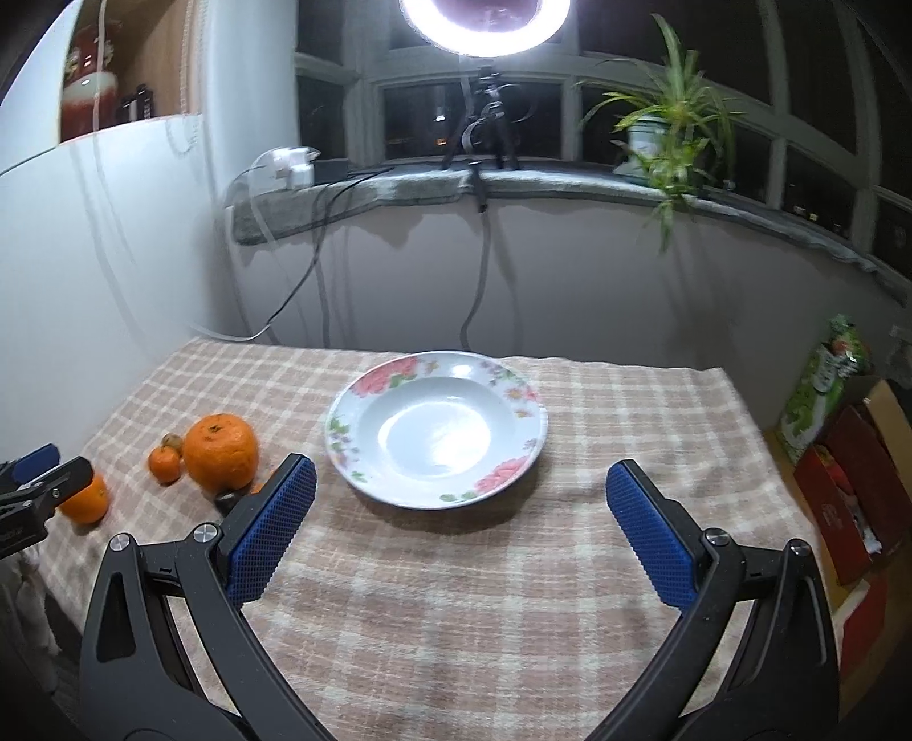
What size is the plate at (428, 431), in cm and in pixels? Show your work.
Real span ≈ 17.6 cm
Opposite edges: (325, 430), (546, 430)
Span in the image = 546 − 325 = 221 px
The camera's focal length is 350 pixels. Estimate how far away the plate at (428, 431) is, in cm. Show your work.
Distance = focal length × real span ÷ span in the image = 350 × 17.6 ÷ 221 = 27.9 cm
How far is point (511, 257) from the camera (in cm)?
49.0
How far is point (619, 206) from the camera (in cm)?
41.5
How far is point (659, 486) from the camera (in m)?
0.24
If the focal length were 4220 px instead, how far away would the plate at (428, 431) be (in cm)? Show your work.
Distance = focal length × real span ÷ span in the image = 4220 × 17.6 ÷ 221 = 336.1 cm
